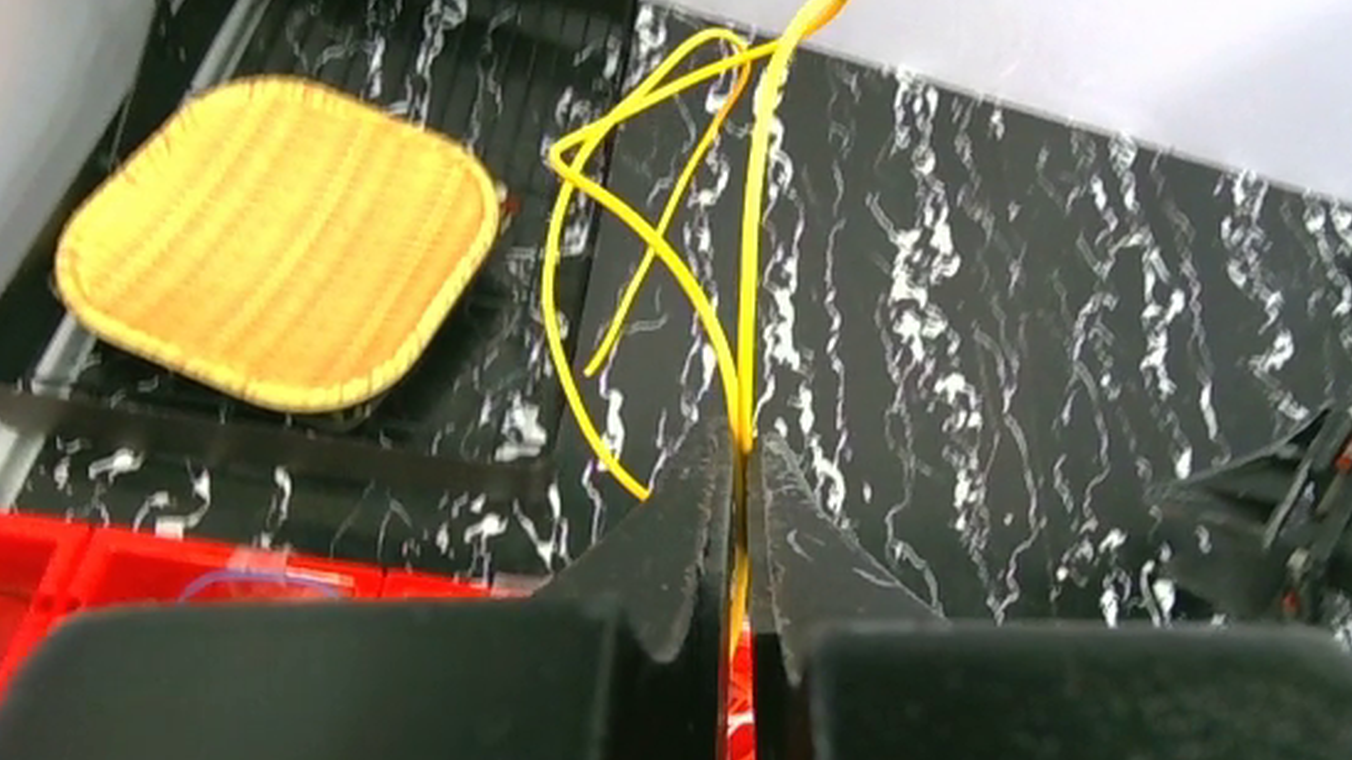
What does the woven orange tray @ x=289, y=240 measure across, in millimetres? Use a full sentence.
Side to side, the width of the woven orange tray @ x=289, y=240 is about 200 mm.
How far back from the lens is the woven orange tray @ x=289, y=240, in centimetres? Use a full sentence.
Measured from the camera, the woven orange tray @ x=289, y=240 is 55.2 cm away.
